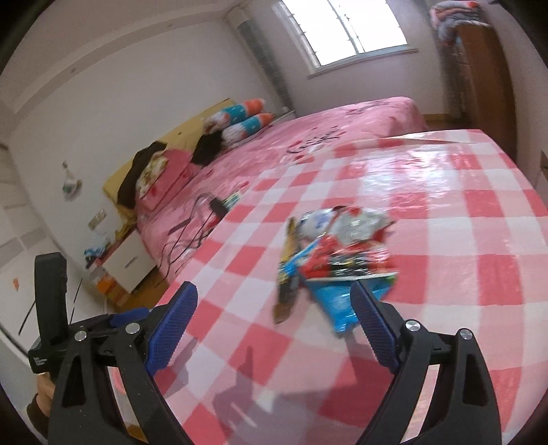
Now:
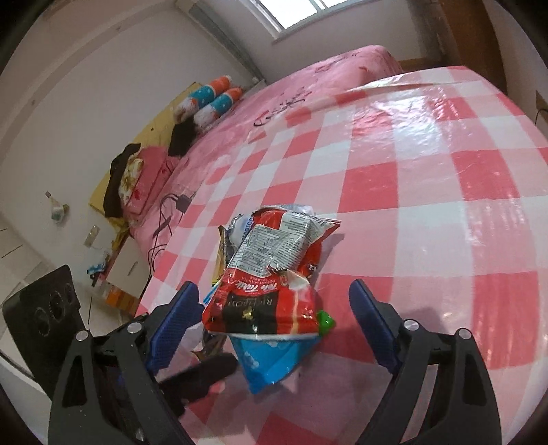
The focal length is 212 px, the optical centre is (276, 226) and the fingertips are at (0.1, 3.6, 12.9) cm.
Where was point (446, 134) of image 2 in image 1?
[460, 179]
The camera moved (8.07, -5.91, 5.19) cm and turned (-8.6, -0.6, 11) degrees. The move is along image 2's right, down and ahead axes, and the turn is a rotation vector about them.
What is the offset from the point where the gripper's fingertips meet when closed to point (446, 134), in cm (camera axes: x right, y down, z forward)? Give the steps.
Same point in image 1: (460, 179)
Lens distortion: too large to triangulate
Depth ~ 14.3 cm
Right of the camera ~ 16.8 cm
Down from the camera ~ -9.2 cm
From the fingertips = (right, down, depth) - fingertips = (16.8, -9.2, 14.3) - (0.1, 3.6, 12.9) = (16.7, -12.8, 1.4) cm
Between the fingers? no
